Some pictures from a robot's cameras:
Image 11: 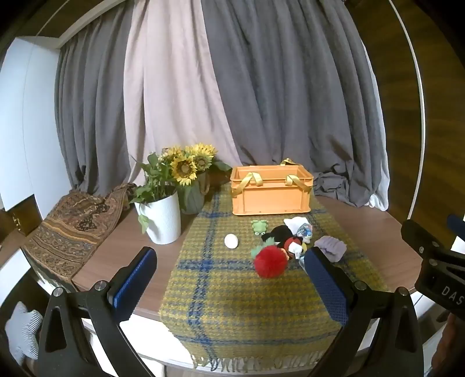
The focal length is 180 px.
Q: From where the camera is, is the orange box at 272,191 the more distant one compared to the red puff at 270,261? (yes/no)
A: yes
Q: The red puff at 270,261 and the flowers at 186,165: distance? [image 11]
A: Roughly 15.4 in.
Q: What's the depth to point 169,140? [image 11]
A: Maybe 27.7 in.
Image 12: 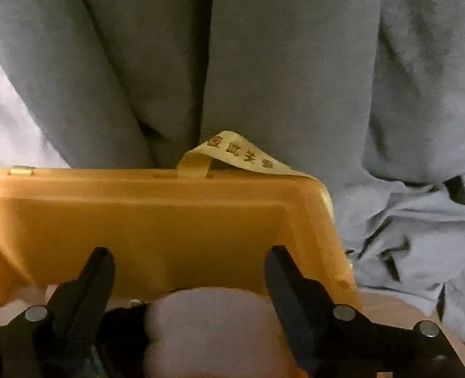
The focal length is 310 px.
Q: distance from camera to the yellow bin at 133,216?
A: Somewhere near 8.1 in.
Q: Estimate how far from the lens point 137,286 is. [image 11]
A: Around 3.0 in.
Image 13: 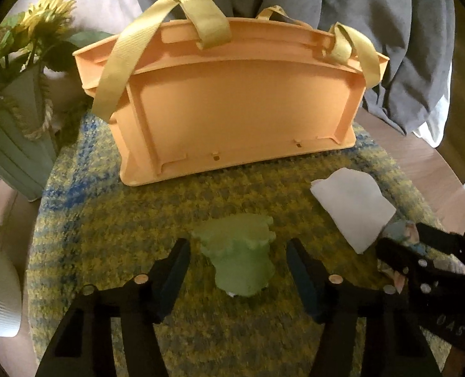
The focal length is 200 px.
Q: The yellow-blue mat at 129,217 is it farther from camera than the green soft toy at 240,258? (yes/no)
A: yes
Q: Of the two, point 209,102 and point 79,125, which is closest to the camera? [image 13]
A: Going with point 209,102.
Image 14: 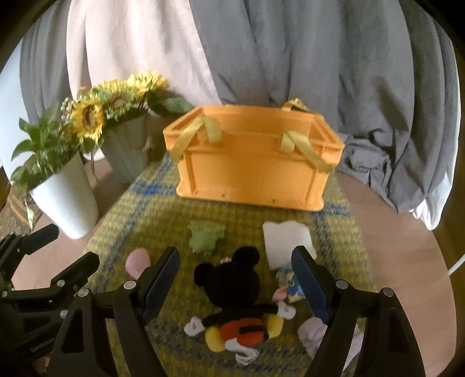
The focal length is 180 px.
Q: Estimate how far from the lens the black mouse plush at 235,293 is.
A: 6.7 in from the camera.
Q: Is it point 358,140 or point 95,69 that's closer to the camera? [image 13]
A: Point 95,69 is closer.
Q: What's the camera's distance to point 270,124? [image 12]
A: Looks like 7.7 in.
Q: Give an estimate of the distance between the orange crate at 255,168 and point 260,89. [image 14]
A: ~8.8 in
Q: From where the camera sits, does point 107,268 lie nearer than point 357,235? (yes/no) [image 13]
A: yes
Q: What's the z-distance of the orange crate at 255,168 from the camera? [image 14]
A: Estimated at 11.2 in.
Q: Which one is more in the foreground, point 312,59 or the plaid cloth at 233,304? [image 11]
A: The plaid cloth at 233,304 is closest.
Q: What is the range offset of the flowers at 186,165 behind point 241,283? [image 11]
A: Estimated 7.9 in.
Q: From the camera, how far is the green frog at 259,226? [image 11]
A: The green frog at 259,226 sits about 20.9 in away.
